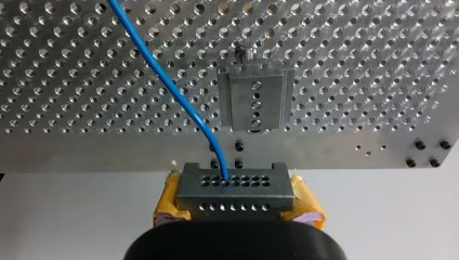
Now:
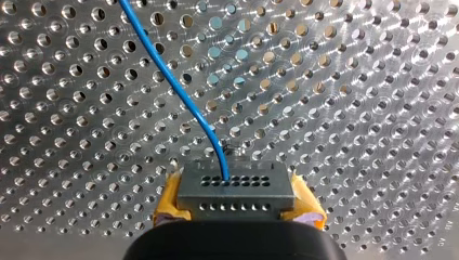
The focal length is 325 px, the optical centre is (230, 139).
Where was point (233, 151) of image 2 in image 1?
[245, 51]
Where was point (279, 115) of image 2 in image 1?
[287, 13]
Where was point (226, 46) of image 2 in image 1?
out of view
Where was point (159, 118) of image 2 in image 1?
[176, 24]
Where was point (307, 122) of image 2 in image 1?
[314, 19]
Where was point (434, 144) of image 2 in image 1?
[429, 32]
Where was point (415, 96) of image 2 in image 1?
out of view
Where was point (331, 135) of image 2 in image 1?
[335, 30]
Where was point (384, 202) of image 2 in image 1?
[380, 88]
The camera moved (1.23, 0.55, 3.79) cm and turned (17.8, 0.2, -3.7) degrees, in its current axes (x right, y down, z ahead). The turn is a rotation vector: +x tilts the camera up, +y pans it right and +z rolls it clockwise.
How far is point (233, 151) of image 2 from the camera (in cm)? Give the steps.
Same point in image 1: (245, 51)
Lens distortion: small
With the camera's turn undone = (245, 51) rotated by (-17.8, -0.2, 3.7) degrees = (246, 155)
Disparity in x = 246 - 233 = 13 px
Pixels from centre = 246 - 230 = 16 px
Depth = (focal length * move right - pixels from centre * move ahead) / disparity = (325 * 1.23 - 16 * 3.79) / 13 = (399.75 - 60.64) / 13 = 339.11 / 13 = 26.1 cm
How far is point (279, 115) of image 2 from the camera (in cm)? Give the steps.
Same point in image 1: (287, 13)
Lens distortion: small
With the camera's turn undone = (287, 13) rotated by (-17.8, -0.2, 3.7) degrees = (287, 123)
Disparity in x = 287 - 279 = 8 px, too small to triangulate
Estimated depth ~ 25.7 cm
